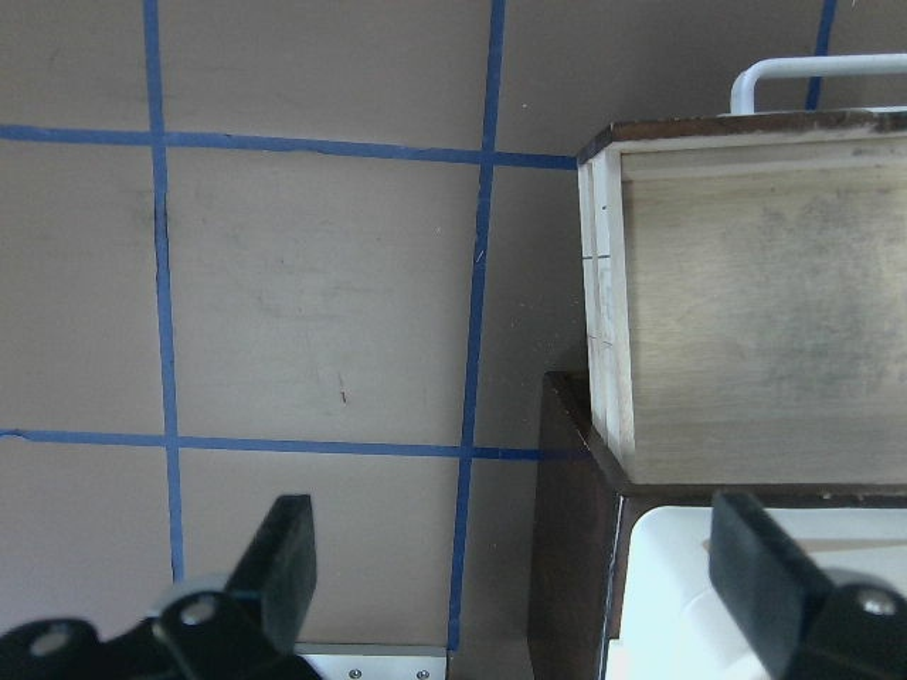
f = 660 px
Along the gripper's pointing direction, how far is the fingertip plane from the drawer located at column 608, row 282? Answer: about 8.4 inches
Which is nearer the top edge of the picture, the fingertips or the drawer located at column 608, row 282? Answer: the drawer located at column 608, row 282
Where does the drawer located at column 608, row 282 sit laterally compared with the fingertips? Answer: right 2.4 inches
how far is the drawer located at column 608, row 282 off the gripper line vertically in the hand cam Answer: up 1.0 inches
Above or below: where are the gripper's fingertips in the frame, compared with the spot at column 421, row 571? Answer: above
